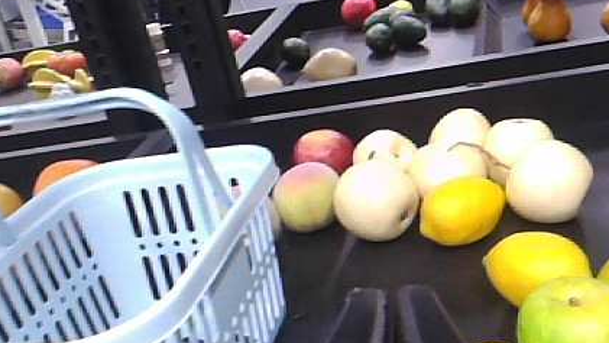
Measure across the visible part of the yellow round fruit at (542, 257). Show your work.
Actual span ≈ 7.3 cm
Edges: (491, 280), (576, 244)
Apparent span = √((576 - 491)² + (280 - 244)²) = 92 px
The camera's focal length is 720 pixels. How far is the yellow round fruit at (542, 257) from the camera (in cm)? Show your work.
Distance from the camera = focal length · actual span / apparent span = 720 · 7.3 / 92 = 57.1 cm
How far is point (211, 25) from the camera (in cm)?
97.2
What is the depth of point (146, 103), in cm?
43.7
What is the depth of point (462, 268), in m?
0.661
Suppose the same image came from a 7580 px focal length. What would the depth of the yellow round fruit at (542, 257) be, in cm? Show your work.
Distance from the camera = focal length · actual span / apparent span = 7580 · 7.3 / 92 = 601.5 cm
